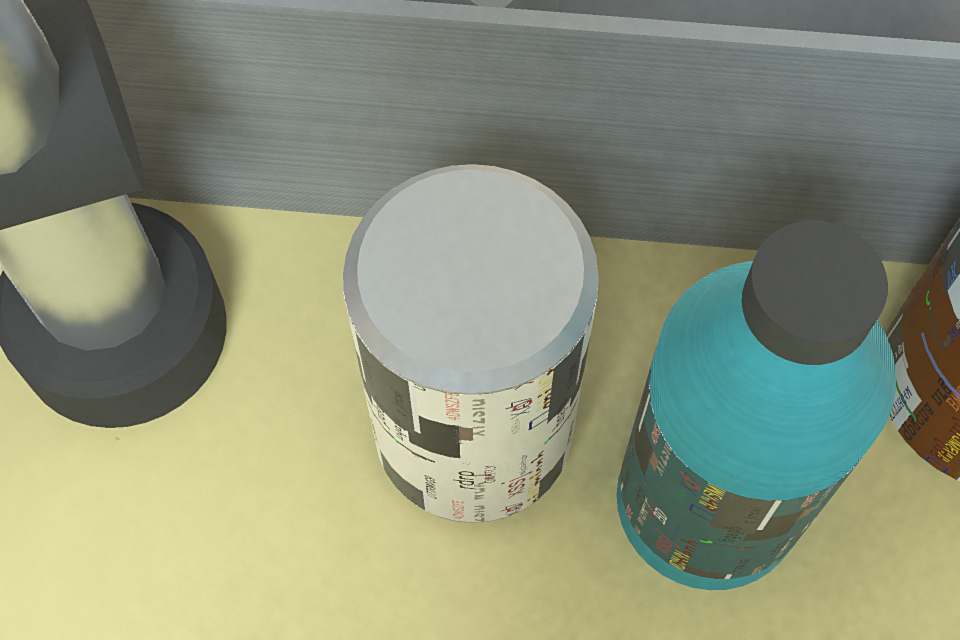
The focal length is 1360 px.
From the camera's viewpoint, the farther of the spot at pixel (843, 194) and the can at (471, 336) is the spot at pixel (843, 194).
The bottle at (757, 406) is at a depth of 0.32 m.
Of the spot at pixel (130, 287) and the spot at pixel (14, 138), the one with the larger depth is the spot at pixel (130, 287).
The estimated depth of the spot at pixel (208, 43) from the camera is 0.40 m.
